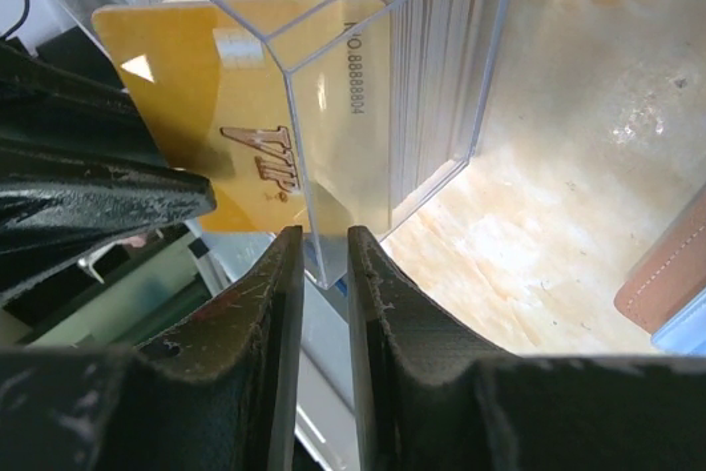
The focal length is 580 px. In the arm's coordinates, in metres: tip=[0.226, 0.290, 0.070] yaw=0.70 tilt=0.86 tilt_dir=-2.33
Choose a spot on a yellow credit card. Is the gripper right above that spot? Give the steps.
Yellow credit card: pixel (205, 79)
Where the gripper would land: (386, 189)
Gap right in the image ≈ -0.021 m
Gap up in the image ≈ 0.049 m
Image right, in the arm's axes = (cos(yaw), sin(yaw)) = (cos(0.70), sin(0.70)) = (0.765, 0.644)
Image up, in the arm's axes = (-sin(yaw), cos(yaw)) = (-0.644, 0.765)
Move = gap right · image right + gap up · image up = -0.021 · (0.765, 0.644) + 0.049 · (-0.644, 0.765) = (-0.048, 0.024) m
Goal = tip + move = (0.226, 0.290) + (-0.048, 0.024) = (0.178, 0.314) m
Length of the move = √((-0.048)² + 0.024²) = 0.054 m
Lined up (within 0.02 m)? 0.054 ≥ 0.02, so no
